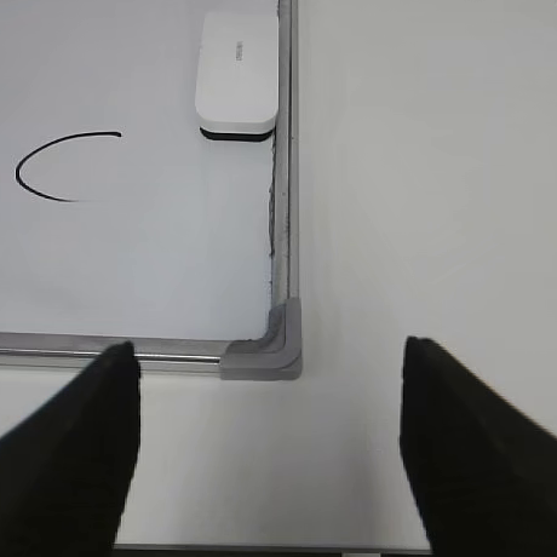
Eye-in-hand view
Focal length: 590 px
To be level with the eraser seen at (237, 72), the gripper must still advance 0.37 metres.
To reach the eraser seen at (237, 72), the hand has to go left.
